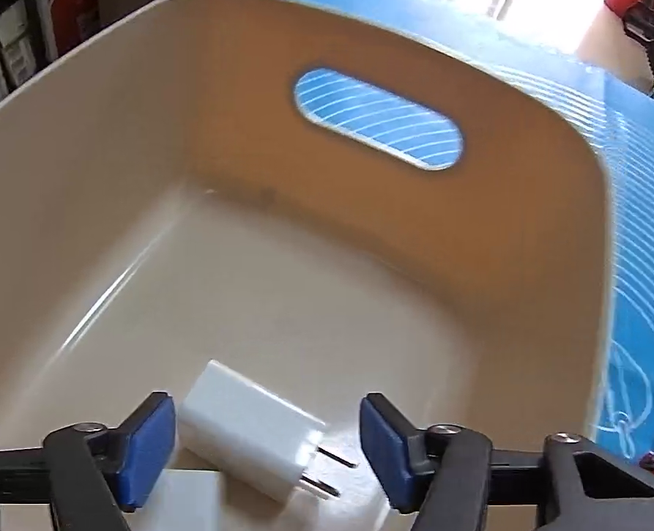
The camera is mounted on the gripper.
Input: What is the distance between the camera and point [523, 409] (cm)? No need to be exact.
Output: About 17 cm.
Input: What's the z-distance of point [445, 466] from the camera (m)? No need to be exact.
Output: About 0.08 m.
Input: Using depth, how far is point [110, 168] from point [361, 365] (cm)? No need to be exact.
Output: About 15 cm.
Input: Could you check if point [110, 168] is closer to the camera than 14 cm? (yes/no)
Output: No.
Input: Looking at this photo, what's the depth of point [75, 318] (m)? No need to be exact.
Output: About 0.24 m.
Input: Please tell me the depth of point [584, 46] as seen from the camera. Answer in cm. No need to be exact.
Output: About 149 cm.
